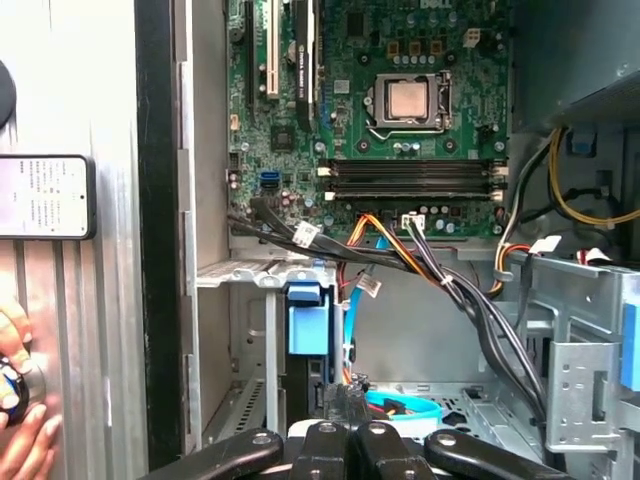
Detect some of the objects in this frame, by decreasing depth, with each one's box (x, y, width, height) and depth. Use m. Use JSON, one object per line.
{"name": "smartphone", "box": [0, 154, 97, 86], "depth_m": 0.366}
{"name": "black power cable", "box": [518, 188, 85, 36], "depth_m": 0.353}
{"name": "green motherboard", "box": [228, 0, 282, 238], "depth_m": 0.346}
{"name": "black power cable", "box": [511, 139, 40, 77], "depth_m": 0.333}

